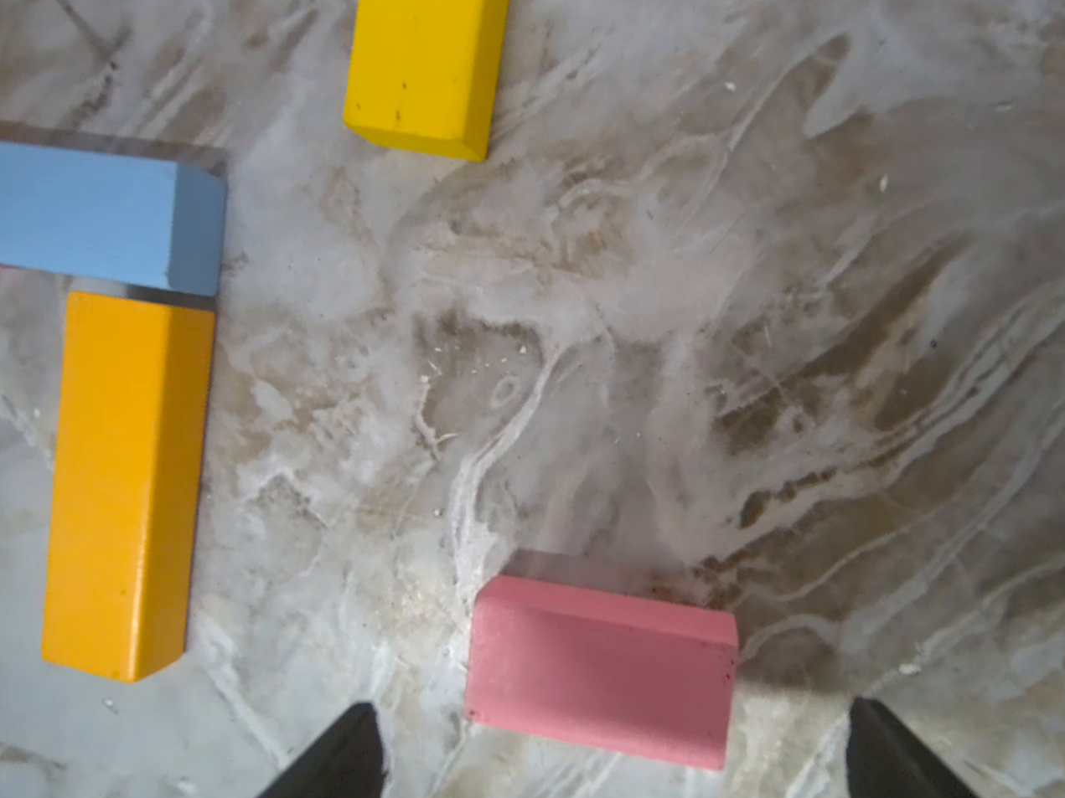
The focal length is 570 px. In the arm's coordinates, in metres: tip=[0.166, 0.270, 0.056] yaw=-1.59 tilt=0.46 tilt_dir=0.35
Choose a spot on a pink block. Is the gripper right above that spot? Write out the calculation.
Pink block: at (602, 676)
Spot straight below the gripper: (643, 660)
Error right in the image ≈ -0.009 m
Error up in the image ≈ -0.003 m
Image right, in the arm's axes = (cos(yaw), sin(yaw)) = (cos(-1.59), sin(-1.59)) = (-0.019, -1.000)
Image up, in the arm's axes = (-sin(yaw), cos(yaw)) = (1.000, -0.019)
Move = error right * image right + error up * image up = -0.009 * (-0.019, -1.000) + (-0.003) * (1.000, -0.019) = (-0.003, 0.009) m
New position = tip + move = (0.166, 0.270) + (-0.003, 0.009) = (0.163, 0.279) m
Length of the move = sqrt((-0.003)^2 + 0.009^2) = 0.009 m
Lined up (within 0.02 m)? 0.009 < 0.02, so yes
